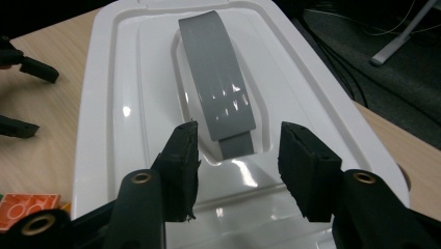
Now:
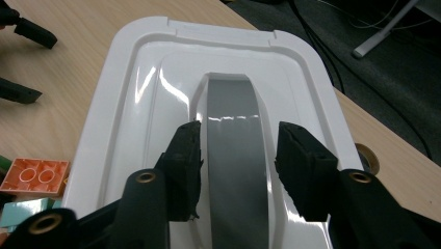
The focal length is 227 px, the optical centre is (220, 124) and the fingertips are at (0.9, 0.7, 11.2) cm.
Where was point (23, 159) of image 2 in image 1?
[13, 194]
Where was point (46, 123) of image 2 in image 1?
[43, 156]
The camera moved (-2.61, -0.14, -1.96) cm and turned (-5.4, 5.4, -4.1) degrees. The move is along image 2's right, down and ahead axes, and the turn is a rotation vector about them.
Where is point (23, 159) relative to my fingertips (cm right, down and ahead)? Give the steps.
In image 1: (13, 194)
Lens distortion: small
Without the rotation = (13, 194) rotated by (5.4, -5.4, 4.1) degrees = (-29, 160)
Disparity in x = -29 - 23 = -52 px
Pixels from centre = -29 - 220 = -249 px
Depth = (focal length · move right - pixels from centre · move ahead) / disparity = (227 · (-2.61) - (-249) · (-1.96)) / (-52) = (-592.47 - 488.04) / (-52) = -1080.51 / (-52) = 20.8 cm
Right of the camera ≈ -18.2 cm
Down from the camera ≈ 3.3 cm
Offset = (right, down, depth) - fingertips = (-18.2, 3.3, 20.8) - (0.9, 0.7, 11.2) = (-19.1, 2.6, 9.6) cm
Would closing now pinch that exact spot? no
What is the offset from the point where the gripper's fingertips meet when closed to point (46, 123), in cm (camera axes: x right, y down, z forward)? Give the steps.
In image 1: (43, 156)
Lens distortion: small
Without the rotation = (43, 156) rotated by (5.4, -5.4, 4.1) degrees = (6, 122)
Disparity in x = 6 - 46 = -40 px
Pixels from centre = 6 - 220 = -214 px
Depth = (focal length · move right - pixels from centre · move ahead) / disparity = (227 · (-2.61) - (-214) · (-1.96)) / (-40) = (-592.47 - 419.44) / (-40) = -1011.91 / (-40) = 25.3 cm
Right of the camera ≈ -19.6 cm
Down from the camera ≈ 0.0 cm
Offset = (right, down, depth) - fingertips = (-19.6, 0.0, 25.3) - (0.9, 0.7, 11.2) = (-20.5, -0.7, 14.1) cm
Would closing now pinch that exact spot? no
